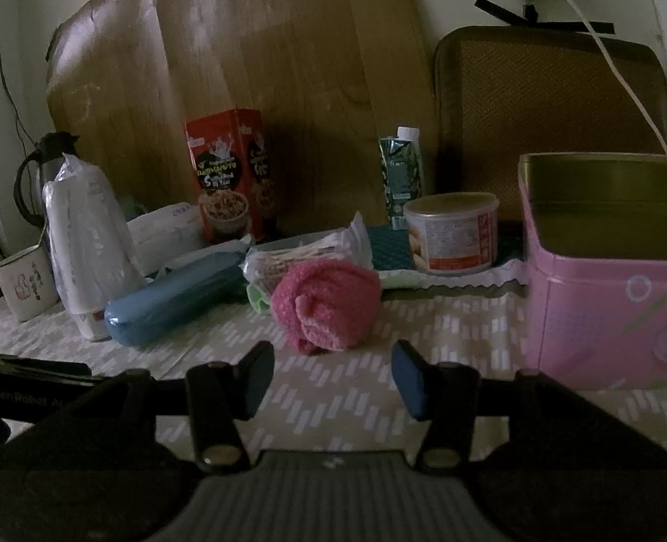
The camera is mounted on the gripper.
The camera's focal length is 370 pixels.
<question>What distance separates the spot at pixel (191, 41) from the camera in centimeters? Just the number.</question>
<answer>47.9</answer>
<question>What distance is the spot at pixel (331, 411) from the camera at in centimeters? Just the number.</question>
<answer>17.5</answer>
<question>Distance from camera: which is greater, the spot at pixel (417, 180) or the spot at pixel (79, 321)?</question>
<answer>spot at pixel (417, 180)</answer>
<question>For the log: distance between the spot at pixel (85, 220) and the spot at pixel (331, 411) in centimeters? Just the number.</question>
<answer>26.3</answer>
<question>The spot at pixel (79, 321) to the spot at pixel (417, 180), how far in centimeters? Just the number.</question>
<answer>41.0</answer>
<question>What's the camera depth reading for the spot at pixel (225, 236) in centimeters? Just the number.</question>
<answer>47.5</answer>
